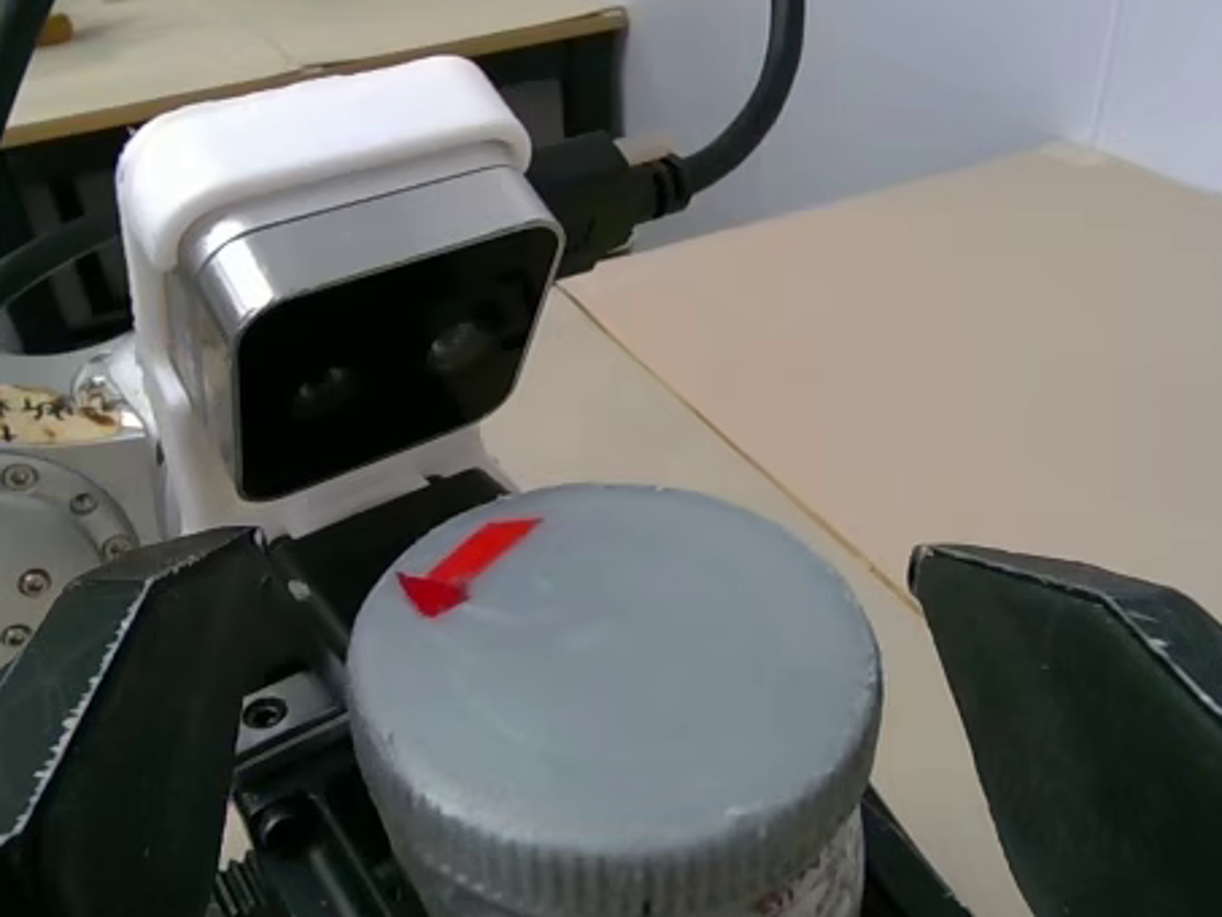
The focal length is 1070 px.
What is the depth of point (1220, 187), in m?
0.63
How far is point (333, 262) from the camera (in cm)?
10.9
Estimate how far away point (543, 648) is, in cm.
8.8
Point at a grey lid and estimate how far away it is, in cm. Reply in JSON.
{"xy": [627, 737], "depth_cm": 8.0}
